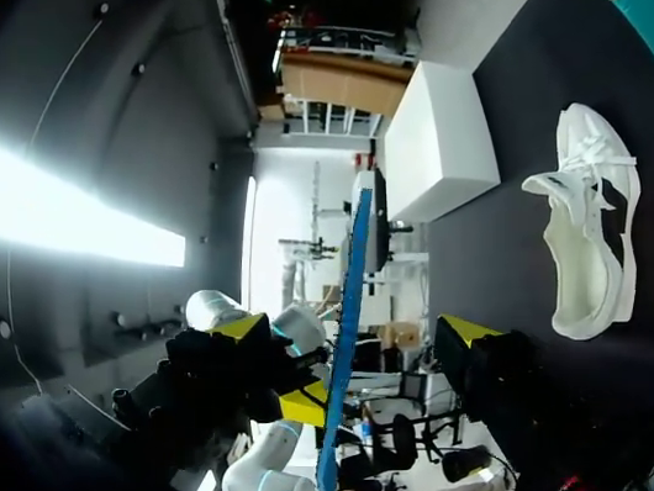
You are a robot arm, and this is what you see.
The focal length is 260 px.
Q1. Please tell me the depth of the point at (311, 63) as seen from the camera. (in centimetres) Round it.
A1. 275 centimetres

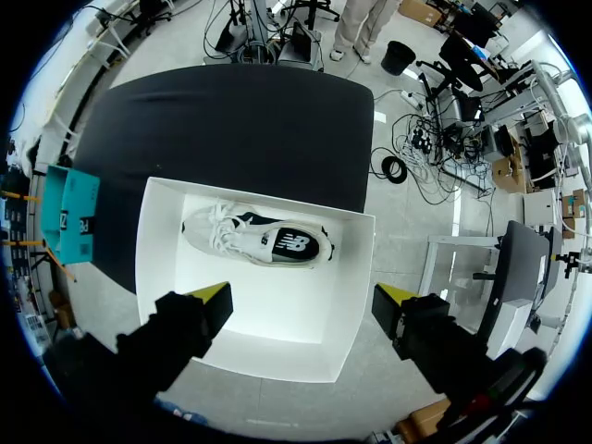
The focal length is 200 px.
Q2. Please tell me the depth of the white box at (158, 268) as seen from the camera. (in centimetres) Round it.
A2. 31 centimetres

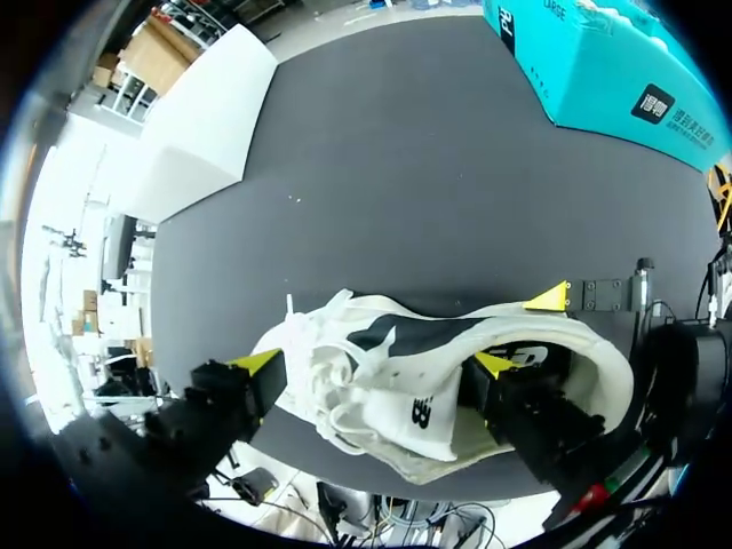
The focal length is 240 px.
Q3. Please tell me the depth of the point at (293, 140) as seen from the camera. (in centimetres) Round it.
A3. 28 centimetres

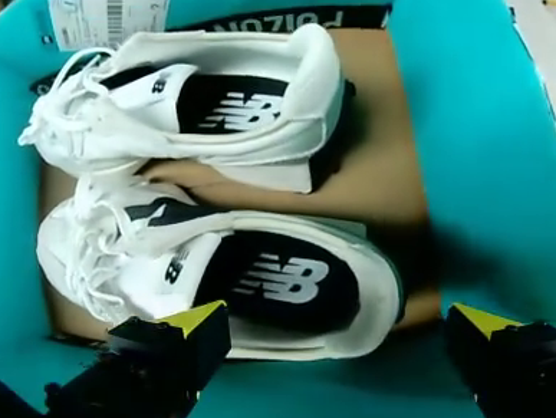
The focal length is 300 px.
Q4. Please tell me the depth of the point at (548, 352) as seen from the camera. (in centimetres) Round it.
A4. 5 centimetres

